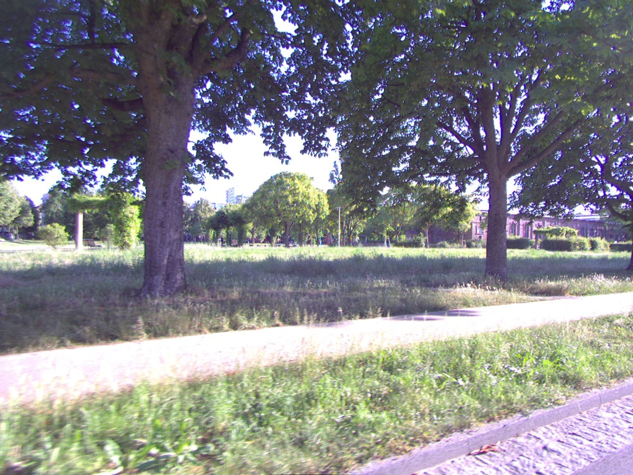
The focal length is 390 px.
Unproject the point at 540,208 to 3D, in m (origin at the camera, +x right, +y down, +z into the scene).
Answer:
(10.88, -1.35, 19.00)

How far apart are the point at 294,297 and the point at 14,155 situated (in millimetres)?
7758

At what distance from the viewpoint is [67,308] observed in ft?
19.5

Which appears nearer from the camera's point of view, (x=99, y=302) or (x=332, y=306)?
(x=99, y=302)

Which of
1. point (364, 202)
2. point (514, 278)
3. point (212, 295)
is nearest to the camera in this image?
point (212, 295)

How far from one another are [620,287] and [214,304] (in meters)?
12.5

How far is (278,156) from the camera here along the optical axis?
1011 centimetres

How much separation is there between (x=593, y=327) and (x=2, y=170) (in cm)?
1264

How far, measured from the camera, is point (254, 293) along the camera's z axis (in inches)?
303

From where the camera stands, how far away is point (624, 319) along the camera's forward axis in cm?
725

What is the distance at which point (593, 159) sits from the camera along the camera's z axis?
19.0 m

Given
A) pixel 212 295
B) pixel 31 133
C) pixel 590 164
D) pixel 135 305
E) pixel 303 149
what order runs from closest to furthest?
1. pixel 135 305
2. pixel 212 295
3. pixel 31 133
4. pixel 303 149
5. pixel 590 164

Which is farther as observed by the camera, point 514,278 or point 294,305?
point 514,278

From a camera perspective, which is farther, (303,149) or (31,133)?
(303,149)

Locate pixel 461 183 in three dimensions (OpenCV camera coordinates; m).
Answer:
(6.10, -2.19, 16.45)

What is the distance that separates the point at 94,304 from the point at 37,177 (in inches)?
229

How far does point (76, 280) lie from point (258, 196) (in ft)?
111

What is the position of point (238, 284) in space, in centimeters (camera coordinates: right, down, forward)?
(-177, 101, 878)

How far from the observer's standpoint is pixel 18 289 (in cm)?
704

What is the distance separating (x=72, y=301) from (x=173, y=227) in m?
2.00

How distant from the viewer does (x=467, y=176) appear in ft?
46.9

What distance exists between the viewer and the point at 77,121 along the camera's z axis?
21.4 ft

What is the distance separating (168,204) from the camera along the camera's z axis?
7047 mm
